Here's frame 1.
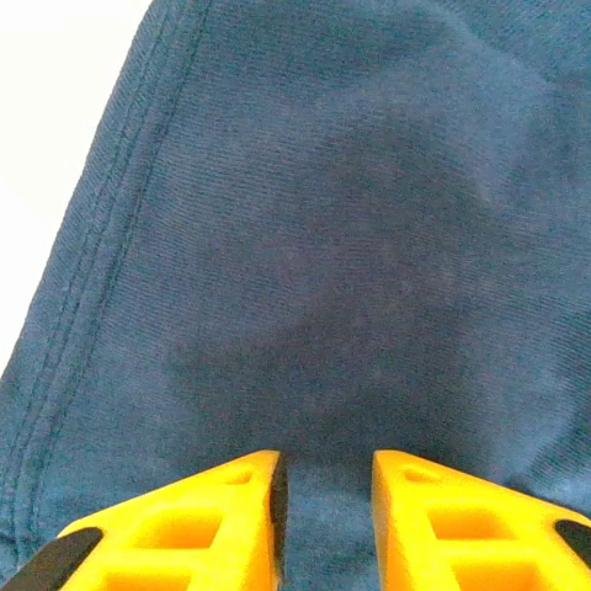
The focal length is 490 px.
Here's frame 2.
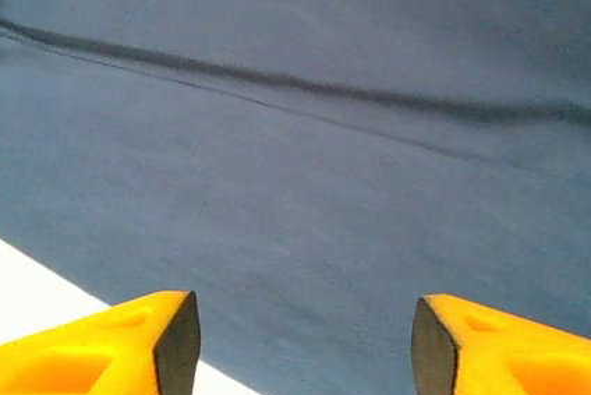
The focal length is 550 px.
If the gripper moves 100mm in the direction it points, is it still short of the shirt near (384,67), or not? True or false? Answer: False.
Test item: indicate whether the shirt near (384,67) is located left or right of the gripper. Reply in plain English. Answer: To grasp the shirt near (384,67), the jaws have to slide right.
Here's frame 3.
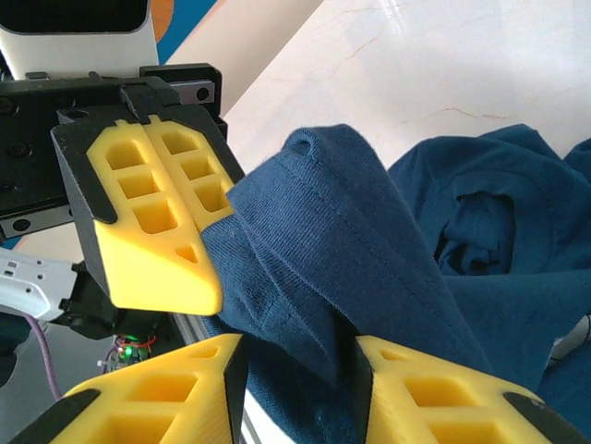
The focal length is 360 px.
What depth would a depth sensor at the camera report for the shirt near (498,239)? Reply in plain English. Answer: By my estimate, the shirt near (498,239) is 290mm from the camera.
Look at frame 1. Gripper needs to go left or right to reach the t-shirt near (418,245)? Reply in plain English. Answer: To reach the t-shirt near (418,245), the hand has to go right.
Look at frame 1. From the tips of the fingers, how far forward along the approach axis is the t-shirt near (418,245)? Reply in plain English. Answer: Counting only the direction the gripper points, the t-shirt near (418,245) is ahead of the jaw tips by 11mm.
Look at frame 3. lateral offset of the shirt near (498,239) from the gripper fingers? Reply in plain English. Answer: Lining my fingers up with the shirt near (498,239) takes a sideways move of 162mm to the right.
